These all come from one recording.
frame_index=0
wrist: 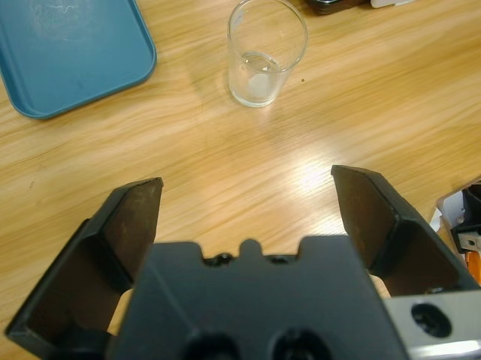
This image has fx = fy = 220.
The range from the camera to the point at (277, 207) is 0.277 m.
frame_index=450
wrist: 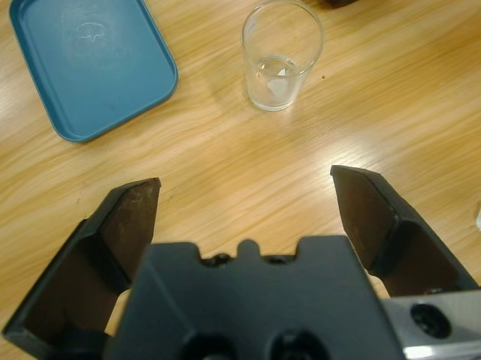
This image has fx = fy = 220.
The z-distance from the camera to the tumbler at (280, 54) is 0.277 m.
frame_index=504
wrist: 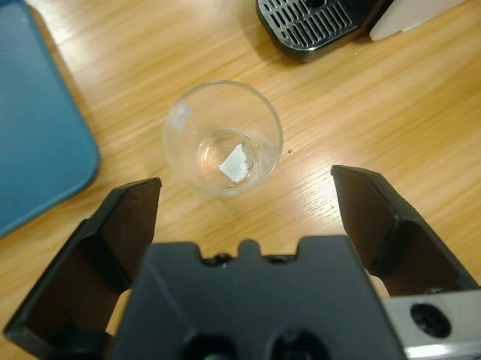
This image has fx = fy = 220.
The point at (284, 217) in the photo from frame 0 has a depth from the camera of 0.278 m.
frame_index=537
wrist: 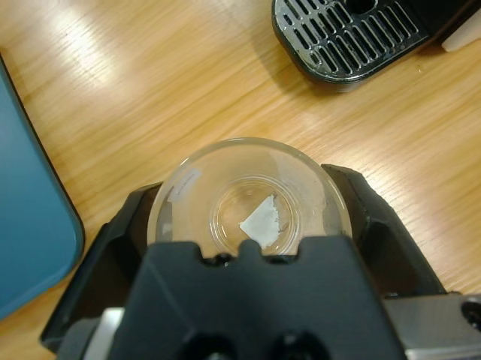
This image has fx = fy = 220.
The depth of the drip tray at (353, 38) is 0.135 m.
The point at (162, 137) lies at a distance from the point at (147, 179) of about 0.034 m.
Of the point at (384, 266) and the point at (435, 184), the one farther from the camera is the point at (435, 184).
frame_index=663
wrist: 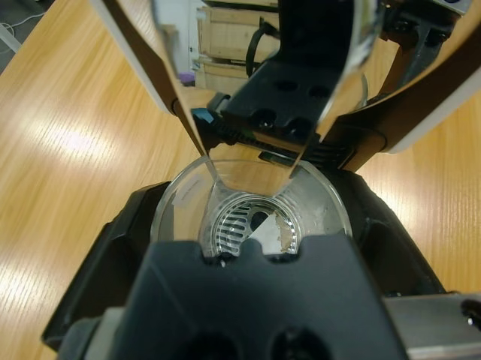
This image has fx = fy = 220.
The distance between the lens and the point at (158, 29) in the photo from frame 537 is 0.171 m.
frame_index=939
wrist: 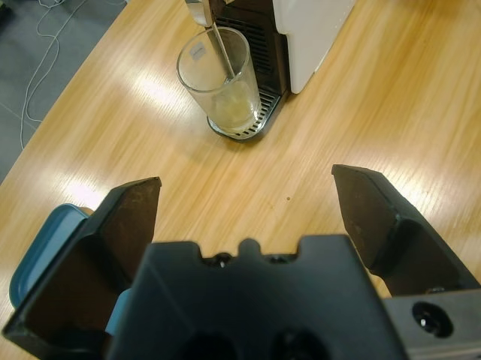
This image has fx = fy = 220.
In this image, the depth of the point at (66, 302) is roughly 0.062 m.
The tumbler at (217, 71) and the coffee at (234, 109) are 0.058 m apart.
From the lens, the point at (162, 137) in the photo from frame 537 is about 0.168 m away.
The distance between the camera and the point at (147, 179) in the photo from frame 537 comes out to 0.168 m.
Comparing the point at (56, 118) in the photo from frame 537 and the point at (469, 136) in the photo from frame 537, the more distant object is the point at (56, 118) in the photo from frame 537.
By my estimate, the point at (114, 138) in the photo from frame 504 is 0.214 m from the camera.
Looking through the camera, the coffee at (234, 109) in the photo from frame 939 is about 0.240 m away.
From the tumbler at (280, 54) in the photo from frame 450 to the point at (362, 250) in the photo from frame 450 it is 0.272 m.
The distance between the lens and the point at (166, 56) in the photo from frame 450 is 0.279 m.
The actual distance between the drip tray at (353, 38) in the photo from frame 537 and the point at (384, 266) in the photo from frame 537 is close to 0.135 m.
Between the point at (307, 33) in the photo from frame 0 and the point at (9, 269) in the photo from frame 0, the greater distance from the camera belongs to the point at (9, 269) in the photo from frame 0.
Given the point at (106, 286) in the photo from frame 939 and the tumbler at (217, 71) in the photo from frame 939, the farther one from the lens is the tumbler at (217, 71) in the photo from frame 939.
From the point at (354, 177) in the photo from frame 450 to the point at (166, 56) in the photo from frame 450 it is 0.288 m.
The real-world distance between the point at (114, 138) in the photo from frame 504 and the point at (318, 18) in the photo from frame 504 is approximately 0.221 m.
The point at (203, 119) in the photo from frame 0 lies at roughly 0.271 m from the camera.
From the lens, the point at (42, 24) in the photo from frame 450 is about 0.289 m away.
